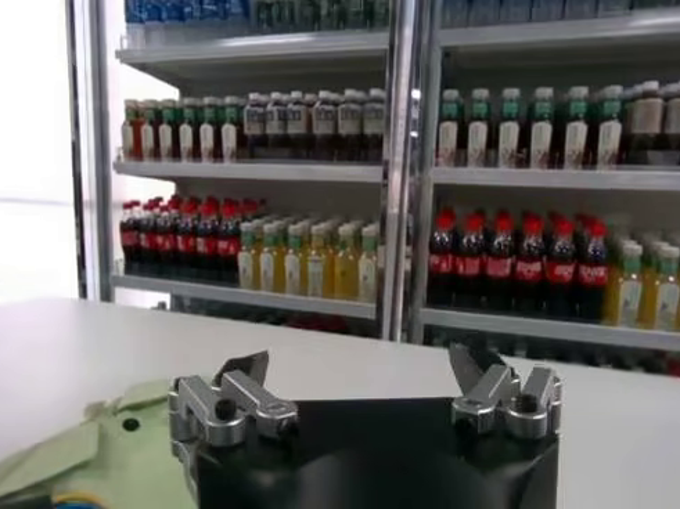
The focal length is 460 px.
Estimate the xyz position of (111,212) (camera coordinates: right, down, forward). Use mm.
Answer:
(-1113, -205, 2254)

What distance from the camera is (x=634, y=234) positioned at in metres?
1.22

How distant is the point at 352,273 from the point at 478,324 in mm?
351

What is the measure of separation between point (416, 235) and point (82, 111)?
75.01 inches

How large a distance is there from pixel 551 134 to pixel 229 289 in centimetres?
94.8

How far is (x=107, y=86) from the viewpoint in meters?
2.20

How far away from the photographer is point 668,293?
100.4 cm

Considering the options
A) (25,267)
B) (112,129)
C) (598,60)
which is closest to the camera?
(598,60)

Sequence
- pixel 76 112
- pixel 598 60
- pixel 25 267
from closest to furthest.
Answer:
pixel 598 60 → pixel 76 112 → pixel 25 267

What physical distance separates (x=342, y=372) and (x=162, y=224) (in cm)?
99.0

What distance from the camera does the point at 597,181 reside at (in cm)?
102.8

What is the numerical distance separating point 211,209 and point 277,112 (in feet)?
1.16

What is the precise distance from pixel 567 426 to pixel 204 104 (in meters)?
1.26

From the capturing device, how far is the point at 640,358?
1.20 meters

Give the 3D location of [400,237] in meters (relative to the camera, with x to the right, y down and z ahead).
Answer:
(0.145, -0.041, 1.093)

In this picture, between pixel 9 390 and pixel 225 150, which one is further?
pixel 225 150

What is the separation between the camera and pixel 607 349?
1.25 meters

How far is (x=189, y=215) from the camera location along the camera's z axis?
1.40 meters

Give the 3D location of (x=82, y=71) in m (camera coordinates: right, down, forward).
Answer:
(-1.233, -0.877, 2.218)

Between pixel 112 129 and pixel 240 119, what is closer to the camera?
pixel 240 119

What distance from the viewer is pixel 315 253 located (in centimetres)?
126.2

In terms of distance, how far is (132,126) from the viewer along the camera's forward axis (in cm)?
144.3

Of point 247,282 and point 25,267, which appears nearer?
point 247,282
